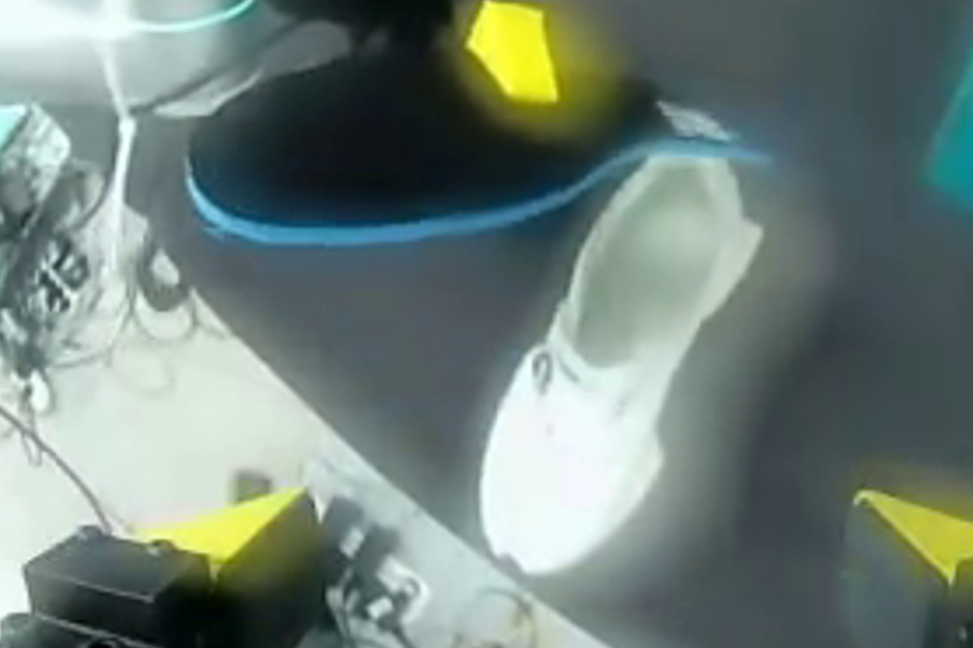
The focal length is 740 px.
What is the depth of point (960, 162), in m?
0.443
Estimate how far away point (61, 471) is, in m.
1.435
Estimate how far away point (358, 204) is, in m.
0.172
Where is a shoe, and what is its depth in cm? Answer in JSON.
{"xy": [610, 439], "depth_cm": 41.6}
